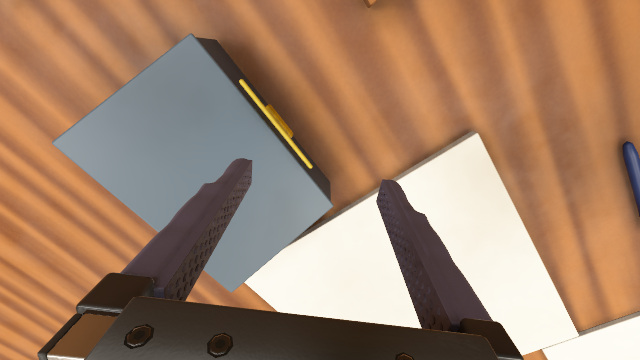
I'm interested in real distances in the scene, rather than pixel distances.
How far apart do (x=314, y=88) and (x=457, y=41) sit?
150 mm

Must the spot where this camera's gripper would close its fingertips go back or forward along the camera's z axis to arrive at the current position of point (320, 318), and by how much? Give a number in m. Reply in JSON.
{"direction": "back", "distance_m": 0.109}

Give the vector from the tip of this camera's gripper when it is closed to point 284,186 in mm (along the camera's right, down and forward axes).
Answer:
(-33, 6, 92)

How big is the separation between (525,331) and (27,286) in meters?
0.810

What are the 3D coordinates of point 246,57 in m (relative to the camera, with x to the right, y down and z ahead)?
(-0.076, -0.127, 0.275)

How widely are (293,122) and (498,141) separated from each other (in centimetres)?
23.8

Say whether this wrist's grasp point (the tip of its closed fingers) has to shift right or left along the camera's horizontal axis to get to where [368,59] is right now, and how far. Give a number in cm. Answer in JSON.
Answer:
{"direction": "right", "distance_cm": 5.2}

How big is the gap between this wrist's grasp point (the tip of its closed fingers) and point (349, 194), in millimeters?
179

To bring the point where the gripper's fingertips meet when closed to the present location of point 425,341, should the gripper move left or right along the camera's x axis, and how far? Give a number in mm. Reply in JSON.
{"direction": "right", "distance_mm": 26}

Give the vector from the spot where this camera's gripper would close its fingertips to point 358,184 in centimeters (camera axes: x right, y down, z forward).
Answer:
(5.1, 0.5, 16.7)

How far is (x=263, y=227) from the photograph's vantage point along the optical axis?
0.265 meters

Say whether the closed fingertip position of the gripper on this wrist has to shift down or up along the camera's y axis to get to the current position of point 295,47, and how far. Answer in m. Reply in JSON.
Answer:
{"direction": "up", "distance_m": 0.136}

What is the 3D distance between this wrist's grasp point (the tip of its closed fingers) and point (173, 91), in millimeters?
148

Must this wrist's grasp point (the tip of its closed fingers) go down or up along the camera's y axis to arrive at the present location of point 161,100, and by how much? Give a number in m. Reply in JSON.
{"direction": "up", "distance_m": 0.066}

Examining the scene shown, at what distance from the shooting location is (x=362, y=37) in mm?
265

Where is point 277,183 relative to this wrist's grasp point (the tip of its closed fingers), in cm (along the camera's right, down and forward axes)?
(-3.9, 0.3, 9.0)

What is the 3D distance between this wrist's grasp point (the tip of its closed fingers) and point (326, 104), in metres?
0.152

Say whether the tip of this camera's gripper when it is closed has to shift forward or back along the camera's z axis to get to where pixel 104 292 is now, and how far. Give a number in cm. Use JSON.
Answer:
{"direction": "back", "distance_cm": 10.3}

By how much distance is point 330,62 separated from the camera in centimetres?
27.5

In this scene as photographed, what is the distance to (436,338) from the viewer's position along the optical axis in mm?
59
